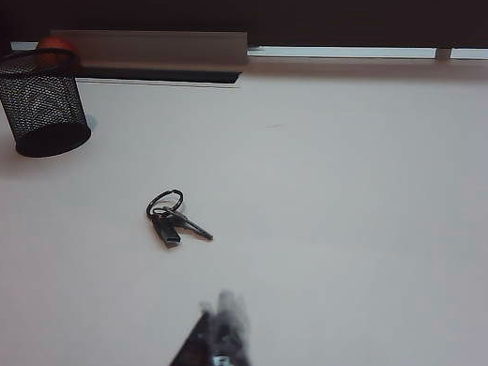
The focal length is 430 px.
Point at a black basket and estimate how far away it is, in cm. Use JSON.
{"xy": [35, 81], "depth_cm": 44.6}
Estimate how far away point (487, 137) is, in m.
0.471
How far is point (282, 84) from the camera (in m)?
0.642
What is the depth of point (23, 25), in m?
0.822
